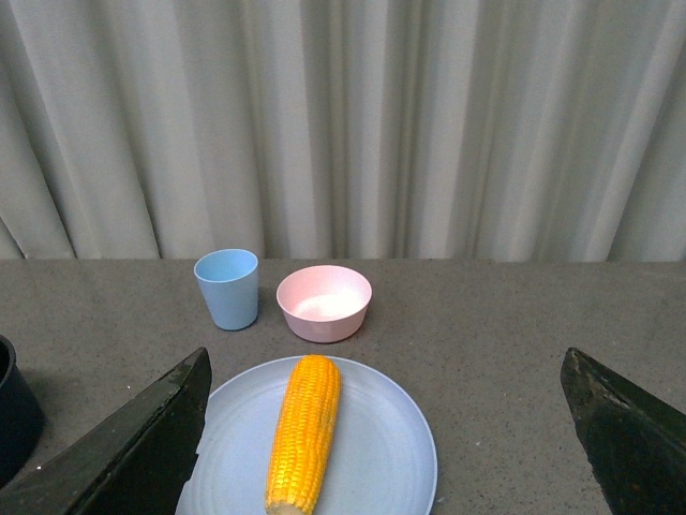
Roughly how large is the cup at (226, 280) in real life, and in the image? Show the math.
True size ≈ 10.4 cm
Endpoints: (226, 249), (226, 329)
Apparent size = 329 - 249 = 80 px
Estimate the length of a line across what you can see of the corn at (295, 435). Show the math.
True size ≈ 4.8 cm
Endpoints: (275, 431), (330, 442)
Apparent size = √((330 - 275)² + (442 - 431)²) = 56 px
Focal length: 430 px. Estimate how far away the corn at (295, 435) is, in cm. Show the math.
Distance from the camera = focal length × true size / apparent size = 430 × 4.8 / 56 = 36.9 cm
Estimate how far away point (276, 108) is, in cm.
60.0
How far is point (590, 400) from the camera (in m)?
0.089
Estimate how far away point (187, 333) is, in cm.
54.3
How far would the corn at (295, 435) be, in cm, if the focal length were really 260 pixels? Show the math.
Distance from the camera = focal length × true size / apparent size = 260 × 4.8 / 56 = 22.3 cm
